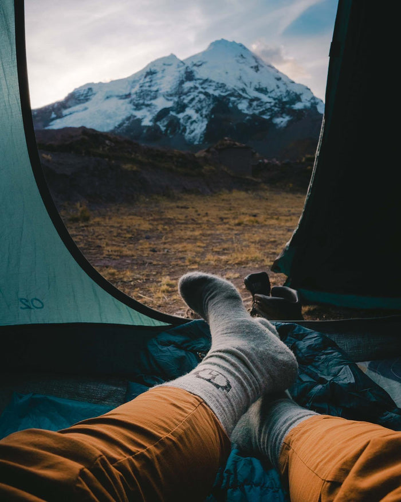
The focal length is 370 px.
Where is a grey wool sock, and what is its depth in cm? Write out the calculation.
Position in the image: (232, 351)
Opposite edges: (206, 273), (251, 403)
Apparent size = √((251 − 206)² + (403 − 273)²) = 138 px
Physical size ≈ 22.0 cm
Depth = focal length × physical size / apparent size = 370 × 22.0 / 138 = 59.0 cm
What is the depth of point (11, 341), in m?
0.73
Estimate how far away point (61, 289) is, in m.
0.75
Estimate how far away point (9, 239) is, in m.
0.70
